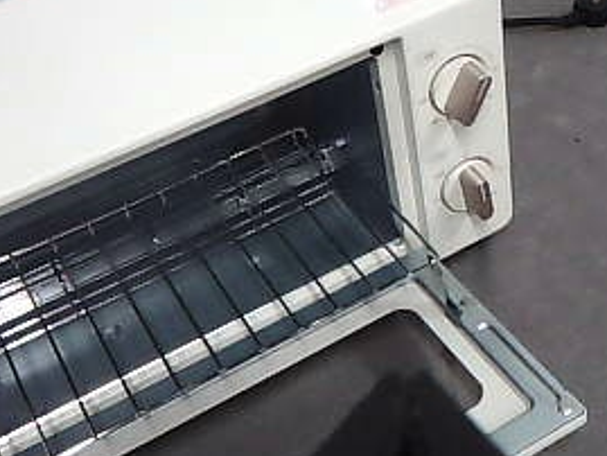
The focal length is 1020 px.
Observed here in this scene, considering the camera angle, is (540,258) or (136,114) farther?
(540,258)

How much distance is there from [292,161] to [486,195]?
16.1cm

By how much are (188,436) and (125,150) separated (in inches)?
8.15

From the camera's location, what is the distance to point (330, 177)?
693 millimetres

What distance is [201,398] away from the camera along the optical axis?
1.927 feet

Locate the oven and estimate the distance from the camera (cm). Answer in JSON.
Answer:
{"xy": [120, 141], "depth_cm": 48.5}

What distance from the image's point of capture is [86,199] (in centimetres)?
68.9

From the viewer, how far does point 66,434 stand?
1.904 feet

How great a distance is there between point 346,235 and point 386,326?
0.069 meters

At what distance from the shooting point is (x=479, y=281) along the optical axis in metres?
0.659

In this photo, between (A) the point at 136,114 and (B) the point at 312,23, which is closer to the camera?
(A) the point at 136,114

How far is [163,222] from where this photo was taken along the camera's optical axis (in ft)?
2.255

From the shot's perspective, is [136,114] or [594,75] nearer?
[136,114]

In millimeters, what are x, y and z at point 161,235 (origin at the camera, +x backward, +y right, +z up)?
(-682, -92, -5)

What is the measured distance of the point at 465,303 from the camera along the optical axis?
1.934ft

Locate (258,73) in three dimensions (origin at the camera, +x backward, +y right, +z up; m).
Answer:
(-0.507, -0.022, 0.076)

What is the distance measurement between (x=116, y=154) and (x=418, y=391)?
1.241ft

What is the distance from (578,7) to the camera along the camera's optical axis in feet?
2.762
